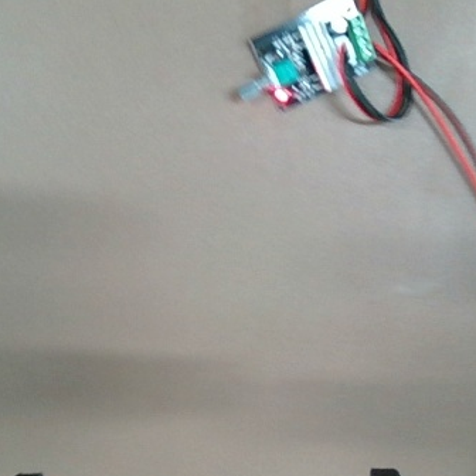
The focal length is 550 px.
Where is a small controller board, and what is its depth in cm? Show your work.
Position in the image: (299, 54)
Endpoints: (239, 93), (365, 26)
Size in pixels = √((365 − 239)² + (93 − 26)²) = 143 px
True size ≈ 6.4 cm
Depth = focal length × true size / size in pixels = 550 × 6.4 / 143 = 24.6 cm
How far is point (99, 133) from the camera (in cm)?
25.3
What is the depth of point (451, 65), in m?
0.264
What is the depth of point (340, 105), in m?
0.262
